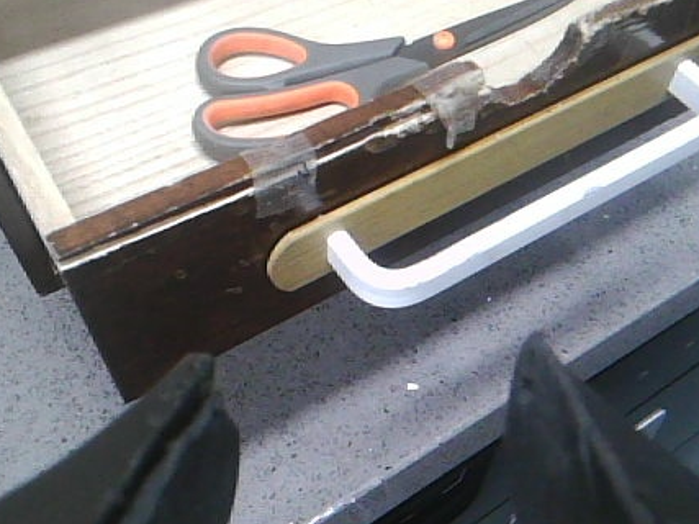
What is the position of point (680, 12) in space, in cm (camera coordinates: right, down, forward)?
(11.8, -8.9, 28.1)

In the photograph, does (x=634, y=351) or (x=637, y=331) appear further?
(x=634, y=351)

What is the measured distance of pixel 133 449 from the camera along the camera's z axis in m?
0.09

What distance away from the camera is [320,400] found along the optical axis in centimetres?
38.8

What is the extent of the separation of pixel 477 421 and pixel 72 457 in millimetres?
313

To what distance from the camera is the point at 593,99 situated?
283mm

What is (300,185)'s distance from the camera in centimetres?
23.6

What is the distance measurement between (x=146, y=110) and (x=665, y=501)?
1.009ft

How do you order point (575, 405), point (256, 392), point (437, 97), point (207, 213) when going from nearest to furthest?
point (575, 405) < point (207, 213) < point (437, 97) < point (256, 392)

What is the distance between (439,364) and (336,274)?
13.9cm

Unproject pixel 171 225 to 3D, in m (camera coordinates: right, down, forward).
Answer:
(-0.048, -0.010, 0.219)

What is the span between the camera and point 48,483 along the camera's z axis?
0.08m

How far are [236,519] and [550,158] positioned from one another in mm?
205

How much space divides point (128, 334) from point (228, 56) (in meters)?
0.17

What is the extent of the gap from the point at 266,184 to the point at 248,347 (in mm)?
191

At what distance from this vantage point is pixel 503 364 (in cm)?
39.7

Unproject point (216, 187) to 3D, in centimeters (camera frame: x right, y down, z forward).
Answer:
(-3.7, -2.1, 22.4)

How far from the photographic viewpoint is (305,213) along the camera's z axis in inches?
9.69

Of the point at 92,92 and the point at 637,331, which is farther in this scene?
the point at 637,331

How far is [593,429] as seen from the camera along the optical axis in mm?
93

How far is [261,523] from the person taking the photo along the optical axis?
35.6 centimetres

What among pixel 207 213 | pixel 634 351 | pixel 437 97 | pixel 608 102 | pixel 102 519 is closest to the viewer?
pixel 102 519

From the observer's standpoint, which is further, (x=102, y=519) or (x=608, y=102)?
(x=608, y=102)
